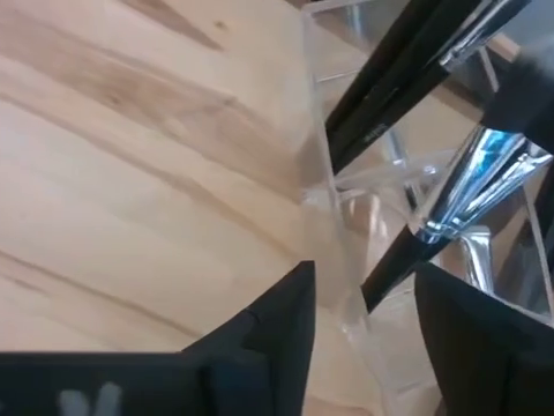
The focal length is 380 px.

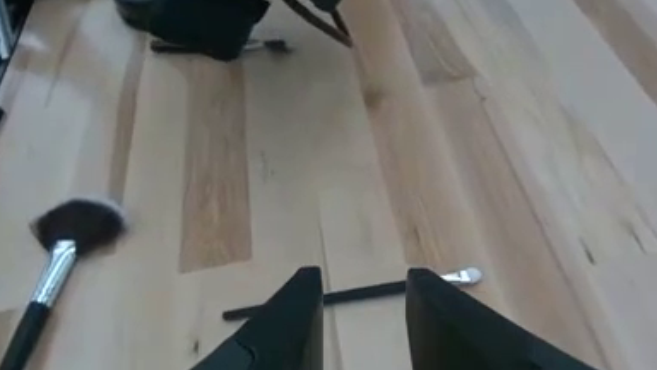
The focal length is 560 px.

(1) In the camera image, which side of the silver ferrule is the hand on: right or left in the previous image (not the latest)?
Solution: Left.
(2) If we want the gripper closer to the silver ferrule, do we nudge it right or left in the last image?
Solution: Left.
